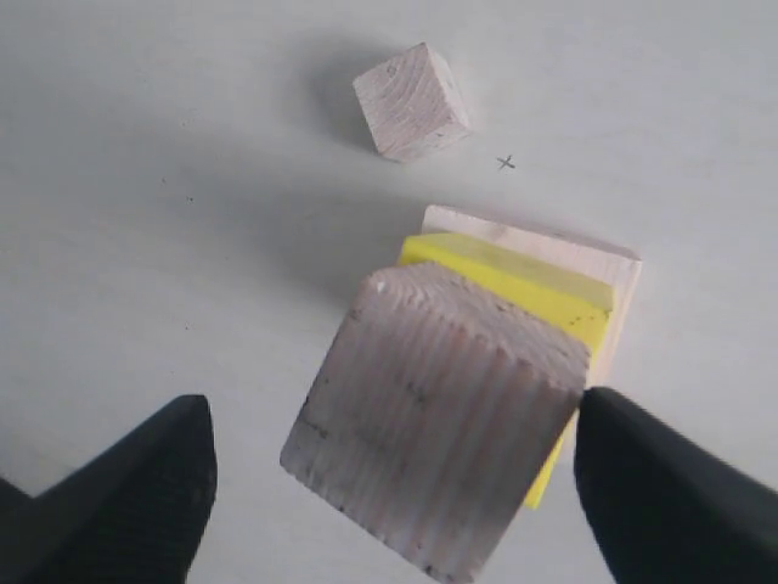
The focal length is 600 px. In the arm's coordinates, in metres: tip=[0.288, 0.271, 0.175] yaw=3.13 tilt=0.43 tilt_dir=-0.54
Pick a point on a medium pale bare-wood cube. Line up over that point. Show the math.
Medium pale bare-wood cube: pixel (409, 96)
Spot straight below the gripper: (411, 416)
Offset right in the image ≈ -0.053 m
Offset up in the image ≈ 0.088 m
Image right, in the arm's axes = (cos(yaw), sin(yaw)) = (cos(3.13), sin(3.13)) = (-1.000, 0.012)
Image up, in the arm's axes = (-sin(yaw), cos(yaw)) = (-0.012, -1.000)
Move = offset right · image right + offset up · image up = -0.053 · (-1.000, 0.012) + 0.088 · (-0.012, -1.000) = (0.052, -0.089) m
Target = tip + move = (0.288, 0.271) + (0.052, -0.089) = (0.340, 0.182) m
Length of the move = √(0.052² + (-0.089)²) = 0.103 m
Lined up already (within 0.02 m)? 0.103 ≥ 0.02, so no
